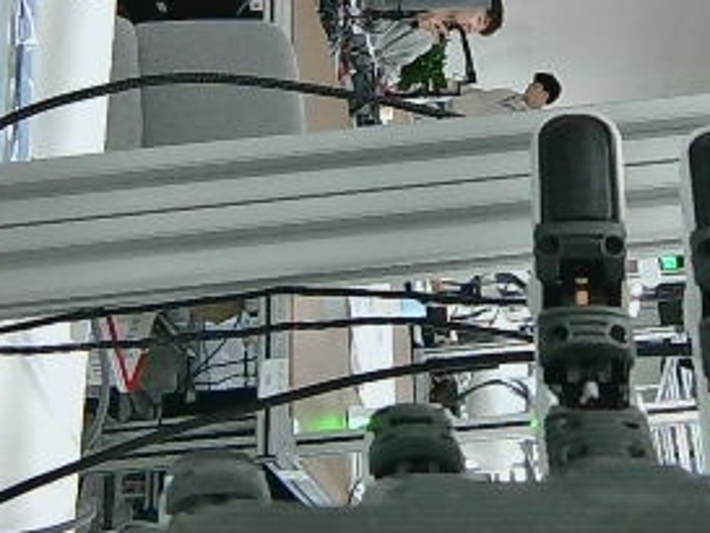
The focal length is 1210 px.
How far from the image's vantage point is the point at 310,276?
0.490 metres

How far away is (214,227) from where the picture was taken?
0.492 metres

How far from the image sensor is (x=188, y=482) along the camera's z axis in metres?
0.222

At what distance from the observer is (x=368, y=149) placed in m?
0.494

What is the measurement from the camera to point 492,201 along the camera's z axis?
1.566 ft

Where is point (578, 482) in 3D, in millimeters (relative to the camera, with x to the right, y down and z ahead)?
(24, 23, 129)

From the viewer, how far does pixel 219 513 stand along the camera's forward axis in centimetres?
12.0

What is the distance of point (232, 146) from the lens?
50.3 cm

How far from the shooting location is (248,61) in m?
1.861

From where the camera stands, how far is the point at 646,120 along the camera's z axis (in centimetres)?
47.3
